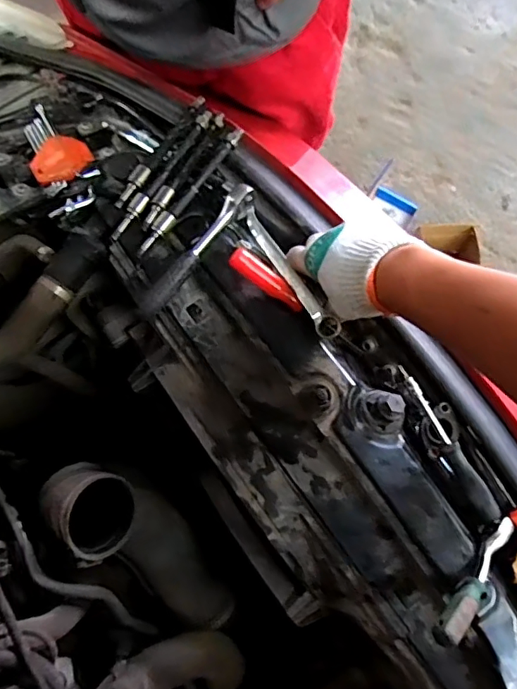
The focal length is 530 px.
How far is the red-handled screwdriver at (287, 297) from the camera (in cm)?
56.8
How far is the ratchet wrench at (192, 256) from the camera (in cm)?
57.9
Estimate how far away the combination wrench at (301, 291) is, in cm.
57.8
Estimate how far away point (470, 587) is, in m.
0.48
